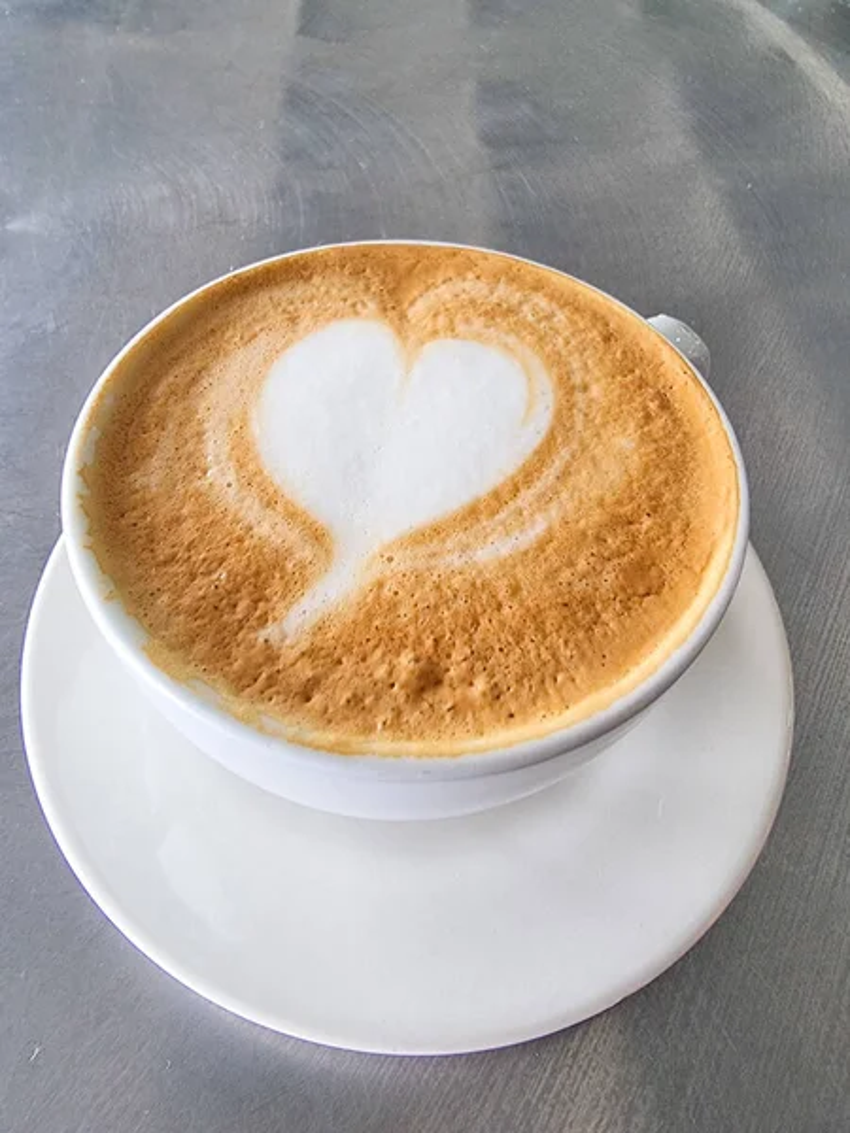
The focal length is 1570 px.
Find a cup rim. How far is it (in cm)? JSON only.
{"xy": [378, 765], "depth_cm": 25.6}
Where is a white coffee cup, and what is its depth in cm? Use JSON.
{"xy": [374, 773], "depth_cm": 25.7}
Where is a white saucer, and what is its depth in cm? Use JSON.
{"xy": [414, 884], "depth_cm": 29.0}
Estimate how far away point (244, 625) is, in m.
0.274
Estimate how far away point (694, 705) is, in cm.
31.2
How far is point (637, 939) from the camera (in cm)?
27.9
